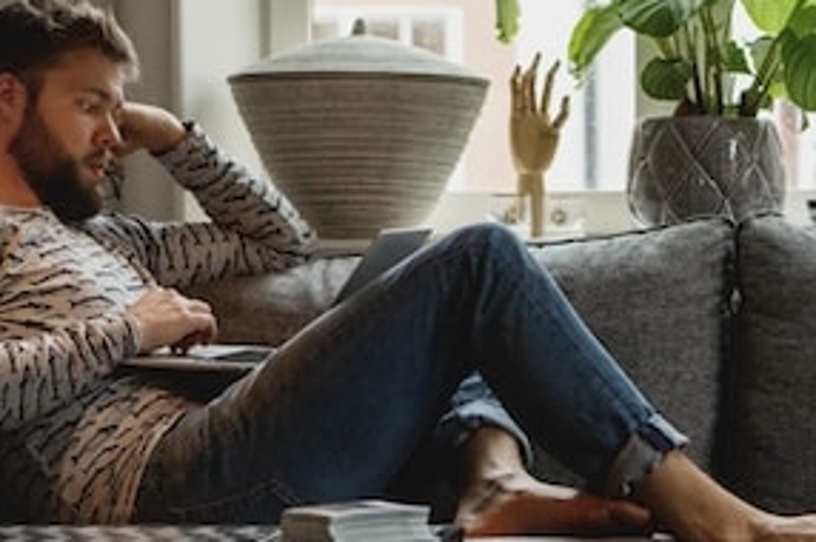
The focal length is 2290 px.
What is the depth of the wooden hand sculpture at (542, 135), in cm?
383.0
